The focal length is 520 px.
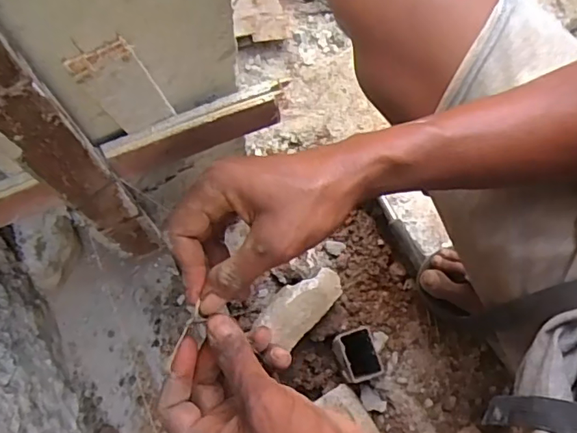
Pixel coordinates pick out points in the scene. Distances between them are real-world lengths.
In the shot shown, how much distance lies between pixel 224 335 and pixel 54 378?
0.333 m

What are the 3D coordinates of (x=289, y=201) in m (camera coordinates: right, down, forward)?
(0.001, -0.009, 0.322)

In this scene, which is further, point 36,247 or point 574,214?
point 36,247

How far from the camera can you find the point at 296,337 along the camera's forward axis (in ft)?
2.134

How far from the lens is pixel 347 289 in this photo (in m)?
0.719

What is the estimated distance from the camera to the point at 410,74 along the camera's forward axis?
429 mm

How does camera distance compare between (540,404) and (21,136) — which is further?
(540,404)

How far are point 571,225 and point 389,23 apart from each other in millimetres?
214

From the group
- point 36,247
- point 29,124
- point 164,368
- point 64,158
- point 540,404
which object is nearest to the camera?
point 29,124

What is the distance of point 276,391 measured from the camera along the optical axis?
309 millimetres

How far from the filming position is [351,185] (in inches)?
13.03

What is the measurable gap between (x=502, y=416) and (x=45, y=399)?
0.437 meters

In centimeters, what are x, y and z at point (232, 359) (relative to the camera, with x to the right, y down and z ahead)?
(-3.5, 8.9, 32.4)

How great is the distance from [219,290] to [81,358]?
0.383 metres

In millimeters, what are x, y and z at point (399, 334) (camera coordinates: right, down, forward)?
(146, 155, 683)

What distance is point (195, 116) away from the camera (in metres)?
0.372

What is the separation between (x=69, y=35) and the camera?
0.274 m

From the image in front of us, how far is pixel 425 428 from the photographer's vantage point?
26.53 inches

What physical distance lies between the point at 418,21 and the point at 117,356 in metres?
0.505

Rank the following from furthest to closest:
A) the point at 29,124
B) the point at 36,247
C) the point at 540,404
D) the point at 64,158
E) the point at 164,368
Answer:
the point at 164,368, the point at 36,247, the point at 540,404, the point at 64,158, the point at 29,124

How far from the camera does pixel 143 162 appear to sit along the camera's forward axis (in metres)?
0.384

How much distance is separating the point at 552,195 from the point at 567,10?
1.831 feet

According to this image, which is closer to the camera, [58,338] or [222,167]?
[222,167]
